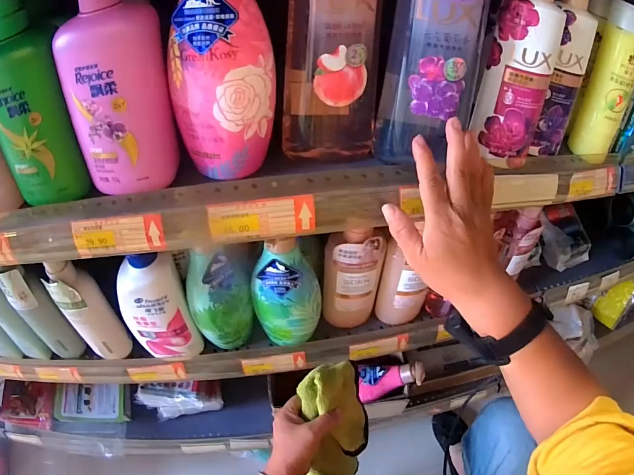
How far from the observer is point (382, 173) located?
1.169 ft

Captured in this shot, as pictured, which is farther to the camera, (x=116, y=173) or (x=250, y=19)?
(x=116, y=173)

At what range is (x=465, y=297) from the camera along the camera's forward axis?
308mm

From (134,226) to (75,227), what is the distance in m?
0.06

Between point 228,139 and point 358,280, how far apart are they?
0.836 feet

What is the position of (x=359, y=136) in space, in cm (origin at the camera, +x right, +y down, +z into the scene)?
(4.1, -9.9, 37.0)

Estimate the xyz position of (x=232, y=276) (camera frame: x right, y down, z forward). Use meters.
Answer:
(-0.101, 0.048, 0.456)

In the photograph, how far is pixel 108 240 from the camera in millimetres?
316

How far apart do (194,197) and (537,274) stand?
0.61 m

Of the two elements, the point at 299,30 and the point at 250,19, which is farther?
the point at 299,30

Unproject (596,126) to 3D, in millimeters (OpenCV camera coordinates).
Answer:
(336, -129, 361)

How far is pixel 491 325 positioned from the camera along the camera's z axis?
0.990ft

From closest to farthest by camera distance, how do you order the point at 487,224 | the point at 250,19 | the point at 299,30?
the point at 250,19 < the point at 299,30 < the point at 487,224

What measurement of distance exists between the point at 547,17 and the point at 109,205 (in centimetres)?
43.2

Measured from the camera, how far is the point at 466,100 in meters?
0.31

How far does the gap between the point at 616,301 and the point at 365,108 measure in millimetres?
904

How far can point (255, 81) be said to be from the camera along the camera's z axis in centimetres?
27.7

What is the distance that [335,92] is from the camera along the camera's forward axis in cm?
30.8

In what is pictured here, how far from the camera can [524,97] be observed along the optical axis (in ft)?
1.02

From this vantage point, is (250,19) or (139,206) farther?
(139,206)

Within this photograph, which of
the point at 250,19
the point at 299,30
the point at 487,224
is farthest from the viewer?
the point at 487,224

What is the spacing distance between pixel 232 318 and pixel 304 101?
29.7 centimetres

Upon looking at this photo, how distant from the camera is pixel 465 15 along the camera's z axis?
24.5 cm
